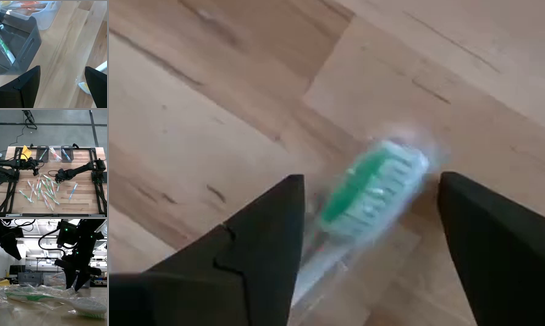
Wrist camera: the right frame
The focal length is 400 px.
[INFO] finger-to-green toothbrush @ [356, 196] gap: 0.3 inches.
